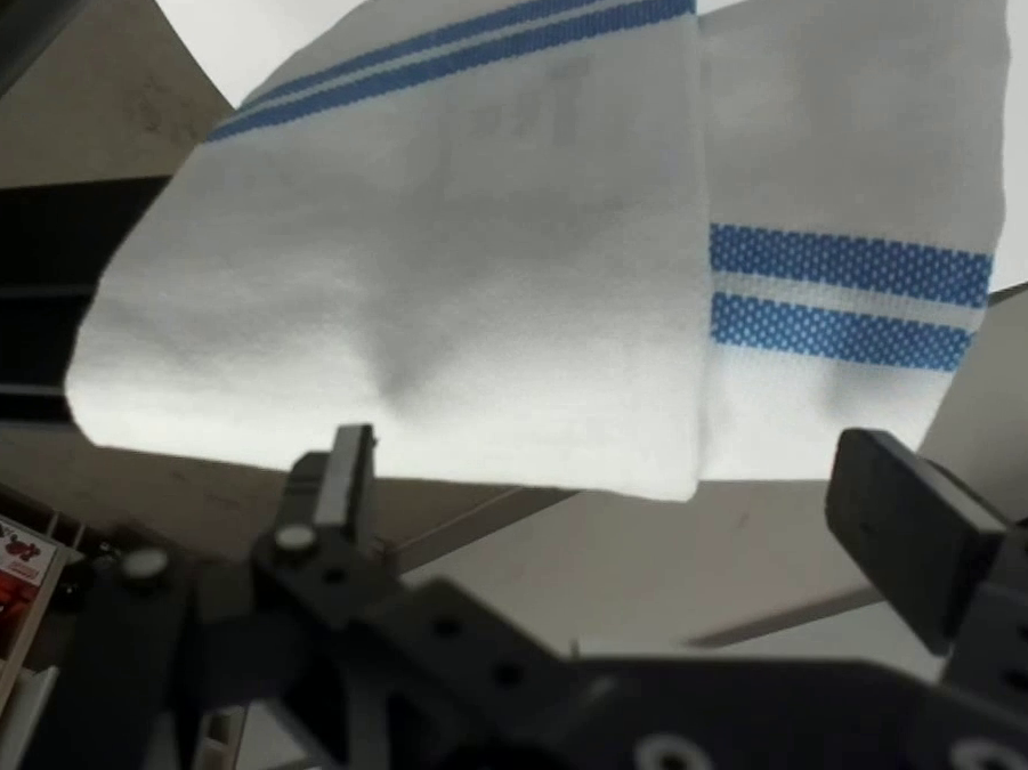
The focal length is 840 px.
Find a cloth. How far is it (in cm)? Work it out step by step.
Pixel: (412, 264)
Edges: (142, 223), (1001, 223)
Size in pixels = 1001 − 142 = 859 px
Actual size ≈ 19.6 cm
Distance from the camera = focal length × actual size / size in pixels = 840 × 19.6 / 859 = 19.2 cm
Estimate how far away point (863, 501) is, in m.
0.150
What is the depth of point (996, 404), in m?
1.223
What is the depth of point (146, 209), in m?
0.233
